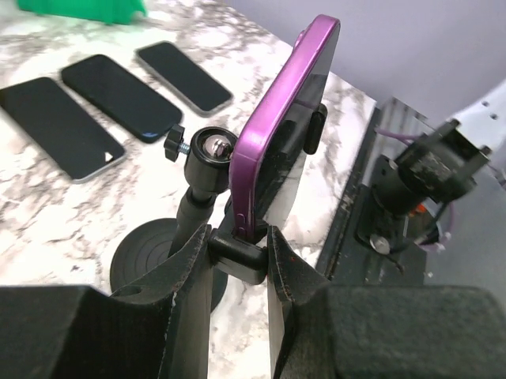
What would a ruler say the glossy dark phone located at x=166, y=62 is, lengthwise? No need to be exact.
151 millimeters
Estimate depth: the glossy dark phone located at x=166, y=62. No need to be exact.
464 millimeters
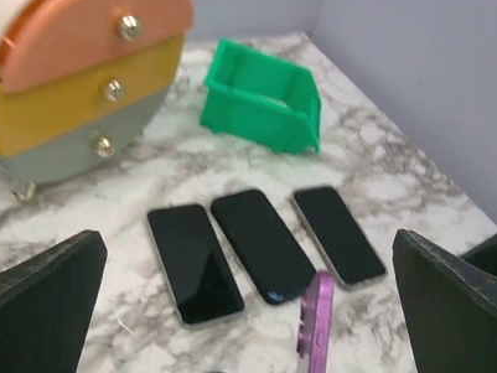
What would a ruler say the dark phone located at x=347, y=252 is, lengthwise? No need to be exact.
143 millimeters
Estimate depth: the purple phone located at x=317, y=299. No need to be exact.
234 millimeters
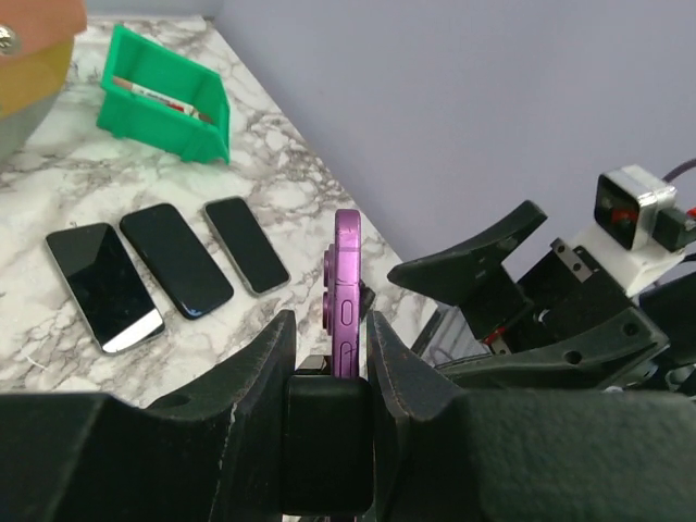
Estimate depth: the purple phone located at x=342, y=258. No need to be exact.
126 millimeters
